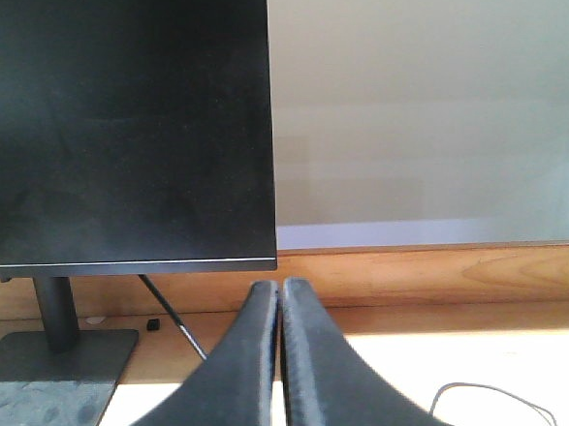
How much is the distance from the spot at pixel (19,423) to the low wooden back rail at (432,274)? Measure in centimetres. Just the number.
50.9
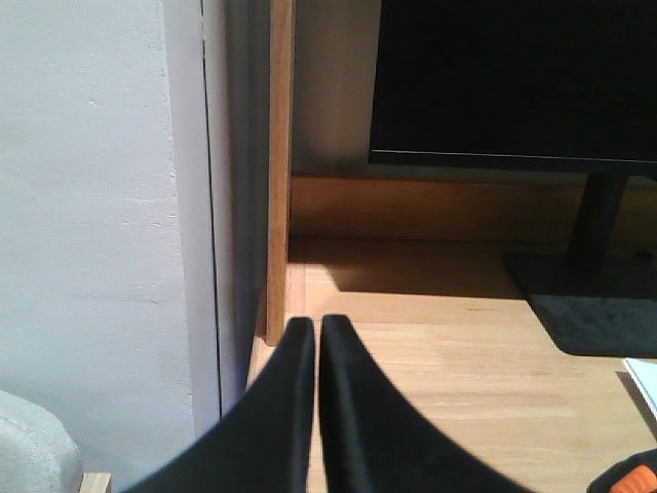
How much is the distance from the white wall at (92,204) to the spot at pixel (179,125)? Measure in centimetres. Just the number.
7.9
